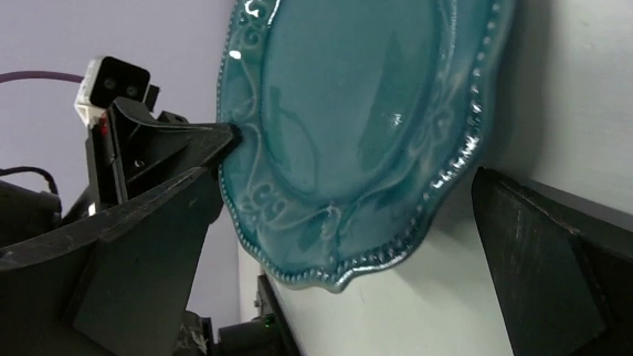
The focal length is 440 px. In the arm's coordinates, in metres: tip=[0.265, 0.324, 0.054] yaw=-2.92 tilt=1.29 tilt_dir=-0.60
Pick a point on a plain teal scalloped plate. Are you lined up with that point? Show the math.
Plain teal scalloped plate: pixel (367, 64)
Where the gripper would land if lowered straight down: (456, 166)
Gap right in the picture ≈ -0.037 m
Gap up in the picture ≈ 0.041 m
Picture right, in the arm's axes = (cos(yaw), sin(yaw)) = (cos(-2.92), sin(-2.92)) = (-0.976, -0.220)
Picture up, in the arm's axes = (-sin(yaw), cos(yaw)) = (0.220, -0.976)
Move = gap right × picture right + gap up × picture up = -0.037 × (-0.976, -0.220) + 0.041 × (0.220, -0.976) = (0.045, -0.032) m
Target = tip + move = (0.265, 0.324) + (0.045, -0.032) = (0.310, 0.292) m
Length of the move = √(0.045² + (-0.032)²) = 0.055 m
Lined up (within 0.02 m)? 0.055 ≥ 0.02, so no
